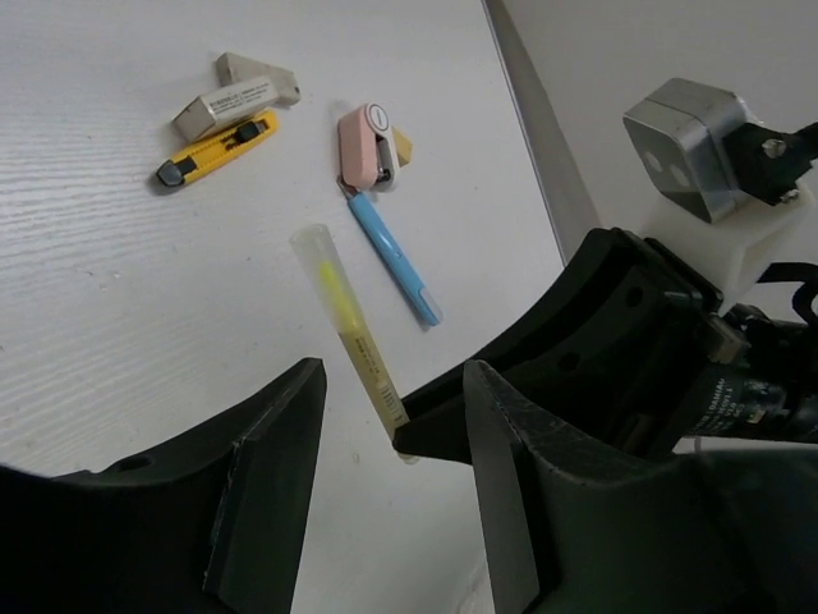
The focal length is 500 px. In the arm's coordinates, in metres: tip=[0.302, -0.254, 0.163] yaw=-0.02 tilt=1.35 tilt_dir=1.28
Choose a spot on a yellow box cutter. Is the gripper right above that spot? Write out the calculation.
Yellow box cutter: at (208, 154)
Where the gripper would land: (163, 416)
Offset right in the picture ~ -0.003 m
Offset up in the picture ~ 0.145 m
Picture right, in the arm's axes = (cos(yaw), sin(yaw)) = (cos(-0.02), sin(-0.02)) = (1.000, -0.020)
Picture up, in the arm's axes = (-sin(yaw), cos(yaw)) = (0.020, 1.000)
Move = offset right * picture right + offset up * picture up = -0.003 * (1.000, -0.020) + 0.145 * (0.020, 1.000) = (0.000, 0.145) m
Target = tip + move = (0.302, -0.254) + (0.000, 0.145) = (0.302, -0.109) m
Distance to move = sqrt(0.000**2 + 0.145**2) = 0.145 m
Lined up (within 0.02 m)? 0.145 >= 0.02, so no
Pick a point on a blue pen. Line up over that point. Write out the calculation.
Blue pen: at (404, 274)
Where the gripper would land: (163, 416)
Offset right in the picture ~ 0.164 m
Offset up in the picture ~ 0.125 m
Picture right, in the arm's axes = (cos(yaw), sin(yaw)) = (cos(-0.02), sin(-0.02)) = (1.000, -0.020)
Picture up, in the arm's axes = (-sin(yaw), cos(yaw)) = (0.020, 1.000)
Move = offset right * picture right + offset up * picture up = 0.164 * (1.000, -0.020) + 0.125 * (0.020, 1.000) = (0.167, 0.122) m
Target = tip + move = (0.302, -0.254) + (0.167, 0.122) = (0.469, -0.132) m
Distance to move = sqrt(0.167**2 + 0.122**2) = 0.207 m
Lined up before the move (within 0.02 m)? 0.207 >= 0.02, so no
